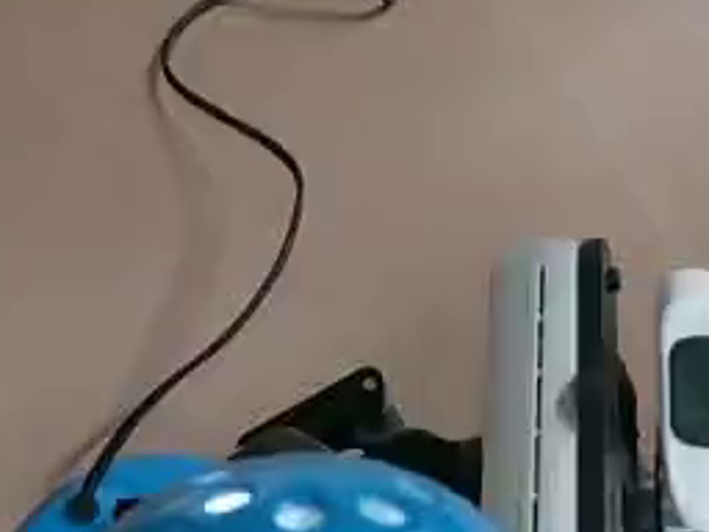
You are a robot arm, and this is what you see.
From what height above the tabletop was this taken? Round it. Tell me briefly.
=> The camera is at 42 cm.
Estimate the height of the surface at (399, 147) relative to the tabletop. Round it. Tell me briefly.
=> Its height is 0 cm.
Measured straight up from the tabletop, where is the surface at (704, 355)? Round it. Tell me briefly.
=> Its height is 23 cm.
